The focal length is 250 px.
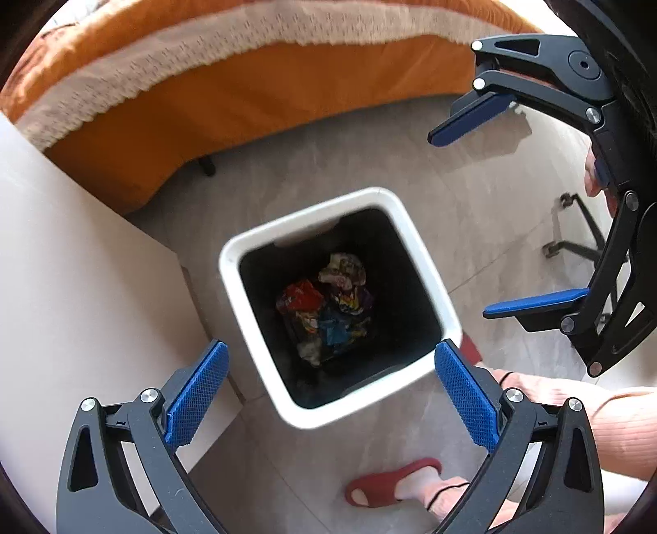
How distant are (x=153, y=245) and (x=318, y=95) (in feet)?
1.408

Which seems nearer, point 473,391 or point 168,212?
point 473,391

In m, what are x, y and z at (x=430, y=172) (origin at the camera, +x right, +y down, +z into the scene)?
(0.288, -0.292, 0.635)

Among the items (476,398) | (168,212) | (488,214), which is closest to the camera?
(476,398)

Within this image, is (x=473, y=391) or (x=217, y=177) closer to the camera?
(x=473, y=391)

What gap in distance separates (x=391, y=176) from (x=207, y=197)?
0.480m

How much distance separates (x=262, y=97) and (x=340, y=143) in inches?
12.11

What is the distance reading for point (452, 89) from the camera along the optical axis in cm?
53.4

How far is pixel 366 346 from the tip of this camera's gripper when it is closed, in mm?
378

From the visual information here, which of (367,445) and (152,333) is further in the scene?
(367,445)

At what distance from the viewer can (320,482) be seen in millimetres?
442

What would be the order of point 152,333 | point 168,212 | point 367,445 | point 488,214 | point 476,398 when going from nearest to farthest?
point 476,398, point 152,333, point 367,445, point 168,212, point 488,214

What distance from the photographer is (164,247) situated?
15.65 inches

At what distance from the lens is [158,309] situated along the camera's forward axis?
0.295 metres

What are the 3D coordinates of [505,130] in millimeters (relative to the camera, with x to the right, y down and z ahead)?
(746, -612, 738)

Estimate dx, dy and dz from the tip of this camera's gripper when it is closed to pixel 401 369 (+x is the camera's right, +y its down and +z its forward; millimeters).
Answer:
(76, 63, 113)

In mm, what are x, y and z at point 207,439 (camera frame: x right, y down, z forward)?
(-149, 202, 236)

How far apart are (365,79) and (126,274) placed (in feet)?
1.842

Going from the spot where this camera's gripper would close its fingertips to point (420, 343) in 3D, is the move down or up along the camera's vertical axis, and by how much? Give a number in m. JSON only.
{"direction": "down", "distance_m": 0.054}

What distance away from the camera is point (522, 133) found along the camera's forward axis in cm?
75.7

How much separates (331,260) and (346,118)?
0.503 m

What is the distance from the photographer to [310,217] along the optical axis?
0.260m

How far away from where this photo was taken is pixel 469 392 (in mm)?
73

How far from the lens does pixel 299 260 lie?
382 mm

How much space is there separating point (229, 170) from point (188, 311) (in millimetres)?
392

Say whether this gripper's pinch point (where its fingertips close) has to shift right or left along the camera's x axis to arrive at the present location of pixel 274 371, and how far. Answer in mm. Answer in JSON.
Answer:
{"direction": "left", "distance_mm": 51}

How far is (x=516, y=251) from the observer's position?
60.8cm
